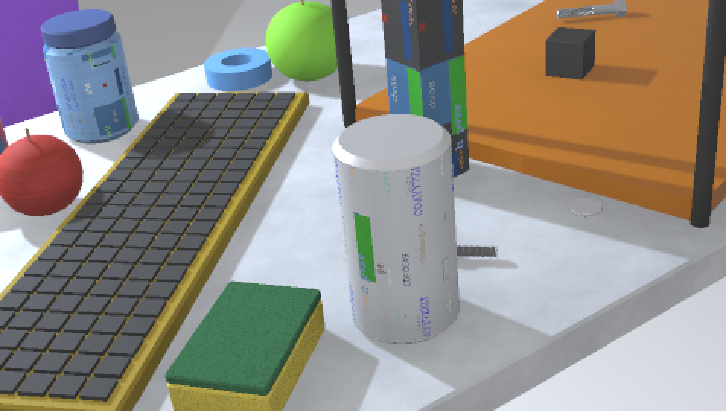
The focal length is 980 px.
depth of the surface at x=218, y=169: 76 centimetres
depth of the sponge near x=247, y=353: 54 centimetres
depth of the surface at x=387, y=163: 52 centimetres
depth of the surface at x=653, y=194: 68 centimetres
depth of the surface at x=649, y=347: 183 centimetres
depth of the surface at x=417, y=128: 55 centimetres
